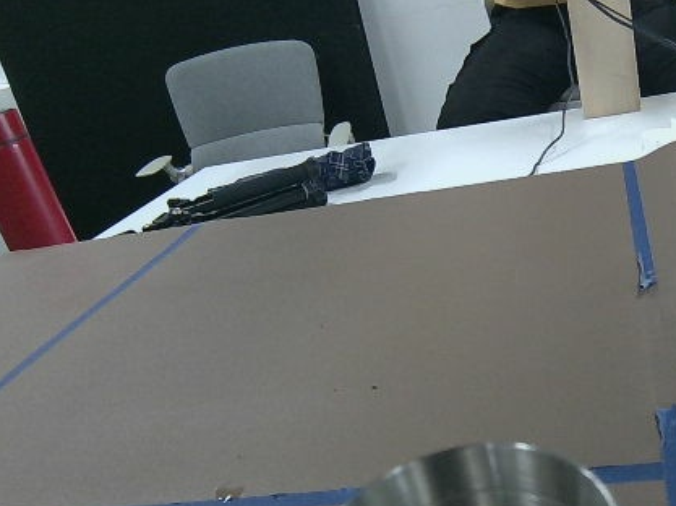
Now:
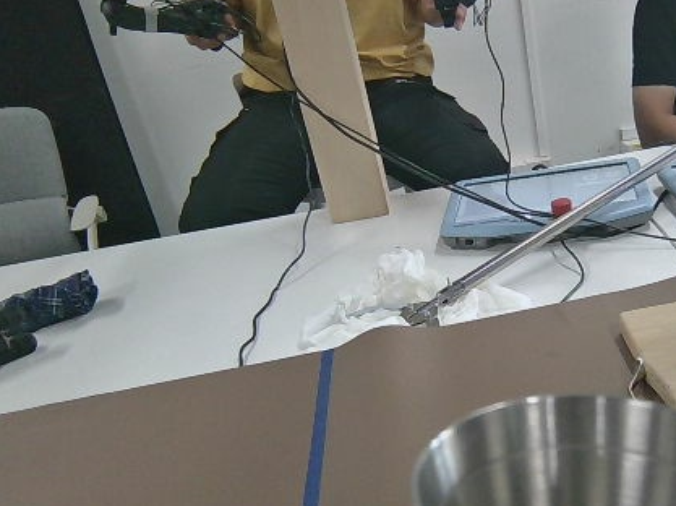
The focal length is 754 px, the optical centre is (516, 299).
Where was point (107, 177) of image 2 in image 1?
[357, 109]
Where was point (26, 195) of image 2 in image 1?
[291, 120]
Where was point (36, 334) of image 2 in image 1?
[327, 193]
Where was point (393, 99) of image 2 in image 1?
[643, 10]
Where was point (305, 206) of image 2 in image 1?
[559, 105]
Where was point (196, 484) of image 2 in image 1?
[524, 240]
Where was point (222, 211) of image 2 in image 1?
[477, 114]
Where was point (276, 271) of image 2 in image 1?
[536, 151]
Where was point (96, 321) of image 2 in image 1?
[376, 186]
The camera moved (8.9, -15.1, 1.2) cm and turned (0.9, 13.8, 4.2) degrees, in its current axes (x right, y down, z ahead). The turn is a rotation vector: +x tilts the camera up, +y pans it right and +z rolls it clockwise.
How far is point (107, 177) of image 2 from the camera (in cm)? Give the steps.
Same point in image 1: (357, 109)
Lens distortion: small
With the camera's turn undone = (357, 109) rotated by (-0.9, -13.8, -4.2) degrees = (139, 126)
Disparity in y = 126 - 177 = -51 px
Pixels from centre = 126 - 299 = -173 px
Depth = (focal length * move down - pixels from centre * move ahead) / disparity = (754 * (-15.1) - (-173) * 1.2) / (-51) = (-11385.4 - (-207.6)) / (-51) = -11177.8 / (-51) = 219.2 cm
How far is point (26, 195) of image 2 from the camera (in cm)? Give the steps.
Same point in image 1: (291, 120)
Lens distortion: small
With the camera's turn undone = (291, 120) rotated by (-0.9, -13.8, -4.2) degrees = (61, 139)
Disparity in y = 139 - 195 = -56 px
Pixels from centre = 139 - 299 = -160 px
Depth = (focal length * move down - pixels from centre * move ahead) / disparity = (754 * (-15.1) - (-160) * 1.2) / (-56) = (-11385.4 - (-192)) / (-56) = -11193.4 / (-56) = 199.9 cm
